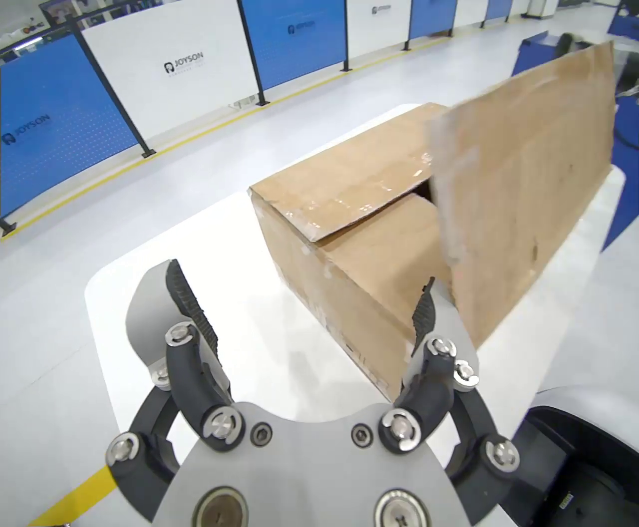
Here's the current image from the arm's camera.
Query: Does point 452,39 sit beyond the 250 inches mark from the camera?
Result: No
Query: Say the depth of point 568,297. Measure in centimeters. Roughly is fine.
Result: 29 centimeters
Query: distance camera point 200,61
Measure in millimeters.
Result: 2114 millimeters
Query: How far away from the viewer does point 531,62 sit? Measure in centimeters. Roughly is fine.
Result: 70 centimeters
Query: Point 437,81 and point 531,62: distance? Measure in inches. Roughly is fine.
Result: 97 inches
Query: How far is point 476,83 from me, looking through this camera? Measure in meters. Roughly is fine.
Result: 2.45 meters
